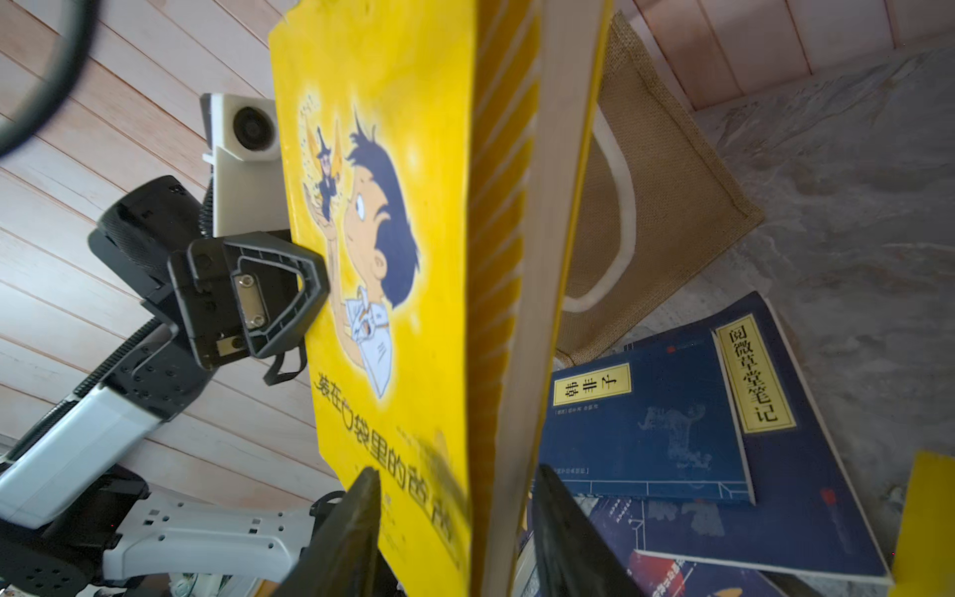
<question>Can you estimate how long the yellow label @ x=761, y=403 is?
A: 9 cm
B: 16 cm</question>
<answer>A</answer>
